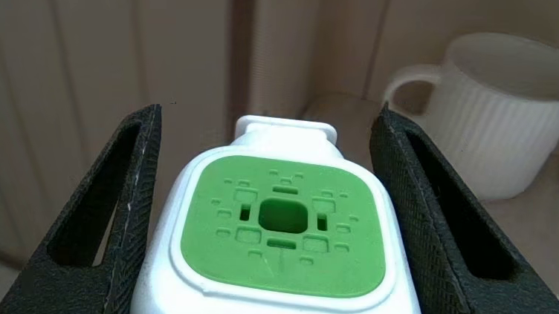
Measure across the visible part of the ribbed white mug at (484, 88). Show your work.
True span ≈ 9.9 cm
Opposite edges: (447, 50), (549, 153)
Apparent span = √((549 - 447)² + (153 - 50)²) = 145 px
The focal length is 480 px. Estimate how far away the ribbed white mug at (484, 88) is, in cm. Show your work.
Depth = focal length × true span / apparent span = 480 × 9.9 / 145 = 32.8 cm
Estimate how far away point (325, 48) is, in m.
0.41
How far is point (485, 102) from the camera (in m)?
0.31
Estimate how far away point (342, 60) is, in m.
0.43
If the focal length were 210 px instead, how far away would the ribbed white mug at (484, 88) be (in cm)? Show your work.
Depth = focal length × true span / apparent span = 210 × 9.9 / 145 = 14.3 cm
